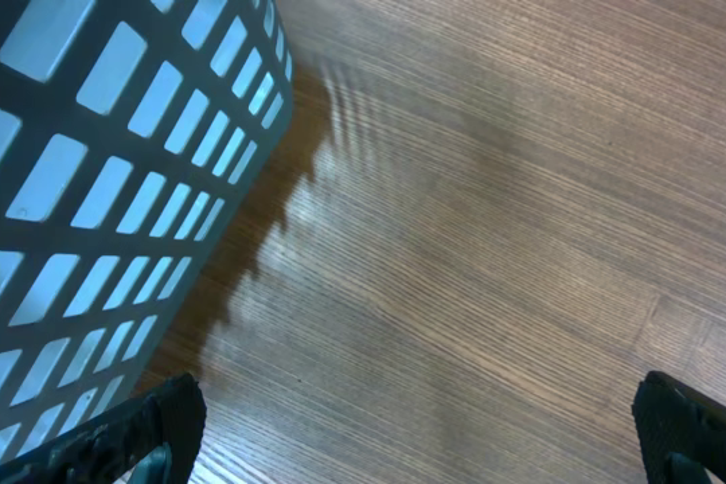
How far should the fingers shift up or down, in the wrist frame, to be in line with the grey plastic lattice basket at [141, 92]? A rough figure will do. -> Up 5 cm.
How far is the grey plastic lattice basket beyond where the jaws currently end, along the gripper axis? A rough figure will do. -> 8 cm.
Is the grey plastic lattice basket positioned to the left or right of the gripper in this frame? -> Left.
